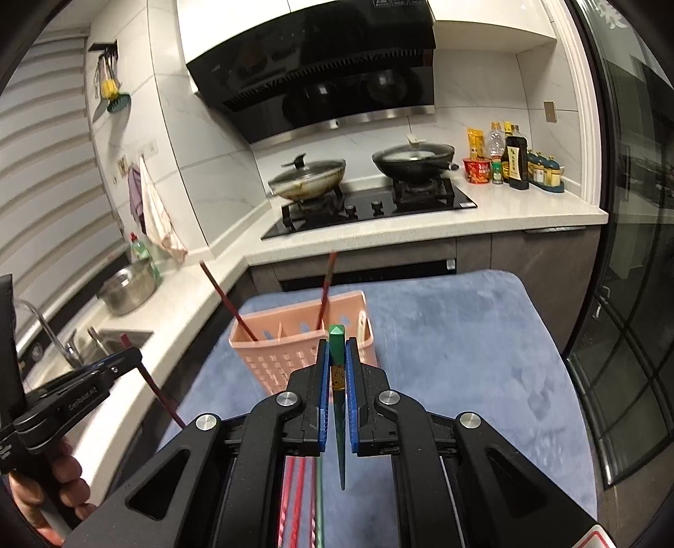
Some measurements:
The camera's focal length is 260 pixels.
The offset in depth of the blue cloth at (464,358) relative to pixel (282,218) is -0.686 metres.
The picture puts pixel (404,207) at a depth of 0.858 metres.
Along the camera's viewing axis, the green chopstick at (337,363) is 0.115 metres out.
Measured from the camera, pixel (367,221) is 0.822 metres away.
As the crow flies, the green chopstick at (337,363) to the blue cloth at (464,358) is 0.344 metres.
